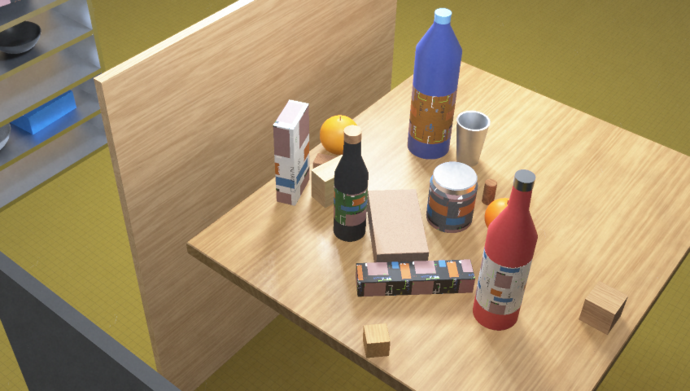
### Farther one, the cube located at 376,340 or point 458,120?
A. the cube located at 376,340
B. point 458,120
B. point 458,120

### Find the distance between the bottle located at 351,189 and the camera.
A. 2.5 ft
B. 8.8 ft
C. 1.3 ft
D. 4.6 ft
D. 4.6 ft

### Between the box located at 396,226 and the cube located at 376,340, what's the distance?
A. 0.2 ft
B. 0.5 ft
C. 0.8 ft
C. 0.8 ft

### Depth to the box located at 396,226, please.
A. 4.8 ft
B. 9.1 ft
A. 4.8 ft

